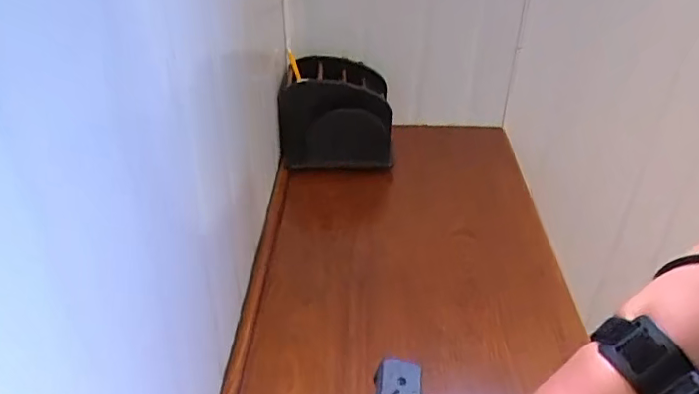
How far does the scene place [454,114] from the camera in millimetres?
1024

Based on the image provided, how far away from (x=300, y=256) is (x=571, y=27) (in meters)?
0.637

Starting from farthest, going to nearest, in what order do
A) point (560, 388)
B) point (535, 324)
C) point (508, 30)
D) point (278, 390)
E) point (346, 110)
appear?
point (508, 30)
point (346, 110)
point (535, 324)
point (278, 390)
point (560, 388)

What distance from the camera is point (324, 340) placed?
0.629m

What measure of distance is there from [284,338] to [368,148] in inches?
14.16

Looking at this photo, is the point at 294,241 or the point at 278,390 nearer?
the point at 278,390

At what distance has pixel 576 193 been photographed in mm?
1092

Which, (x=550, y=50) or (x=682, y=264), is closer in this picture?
(x=682, y=264)

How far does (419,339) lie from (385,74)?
52.7cm

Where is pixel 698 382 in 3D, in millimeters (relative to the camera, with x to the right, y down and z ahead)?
(199, 106, 321)

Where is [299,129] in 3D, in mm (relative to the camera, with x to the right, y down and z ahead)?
(-73, -100, 825)

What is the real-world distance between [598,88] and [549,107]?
103 mm

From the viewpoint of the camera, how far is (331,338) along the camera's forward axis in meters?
0.633

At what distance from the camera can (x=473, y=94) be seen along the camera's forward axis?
1.022m

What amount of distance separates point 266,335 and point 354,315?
0.110 m

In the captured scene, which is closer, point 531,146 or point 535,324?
point 535,324

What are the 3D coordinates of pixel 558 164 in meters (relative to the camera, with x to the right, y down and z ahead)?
(0.393, -0.060, 1.056)

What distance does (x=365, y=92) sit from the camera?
833 mm

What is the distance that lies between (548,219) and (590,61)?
0.998ft

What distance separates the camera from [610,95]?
1041 mm

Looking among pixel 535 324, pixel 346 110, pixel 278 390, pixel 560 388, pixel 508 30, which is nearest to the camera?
pixel 560 388

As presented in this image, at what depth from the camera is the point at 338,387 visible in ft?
1.930

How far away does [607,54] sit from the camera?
3.338ft
